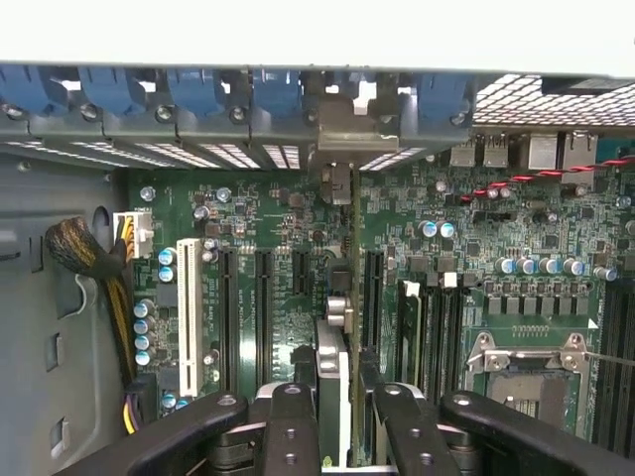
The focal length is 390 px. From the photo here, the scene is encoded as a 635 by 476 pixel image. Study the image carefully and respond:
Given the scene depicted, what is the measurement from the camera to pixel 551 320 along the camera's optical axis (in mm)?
230

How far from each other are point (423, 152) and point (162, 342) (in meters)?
0.177

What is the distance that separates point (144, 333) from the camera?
0.217m

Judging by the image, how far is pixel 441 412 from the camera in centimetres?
10.0

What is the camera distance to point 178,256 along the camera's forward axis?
0.204 metres

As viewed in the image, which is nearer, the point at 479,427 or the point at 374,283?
the point at 479,427

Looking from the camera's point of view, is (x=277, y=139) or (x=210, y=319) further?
(x=210, y=319)

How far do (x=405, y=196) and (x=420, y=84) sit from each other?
12.8cm

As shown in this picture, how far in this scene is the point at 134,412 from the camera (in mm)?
197

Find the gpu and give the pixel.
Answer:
(354,297)

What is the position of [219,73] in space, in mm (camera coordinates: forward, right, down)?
(96, -24, -42)

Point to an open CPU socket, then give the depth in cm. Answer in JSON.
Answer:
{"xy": [526, 372], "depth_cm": 23.0}

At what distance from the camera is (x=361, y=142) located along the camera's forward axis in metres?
0.109

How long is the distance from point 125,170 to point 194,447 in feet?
0.561

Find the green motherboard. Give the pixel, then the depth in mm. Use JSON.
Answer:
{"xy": [267, 218], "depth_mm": 219}

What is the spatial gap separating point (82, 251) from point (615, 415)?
0.303m

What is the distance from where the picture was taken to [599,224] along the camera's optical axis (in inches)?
8.89

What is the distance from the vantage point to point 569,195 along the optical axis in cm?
21.8

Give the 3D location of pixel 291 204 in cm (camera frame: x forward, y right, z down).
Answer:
(21.6, -1.4, -2.1)

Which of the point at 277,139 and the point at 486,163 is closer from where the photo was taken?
the point at 277,139
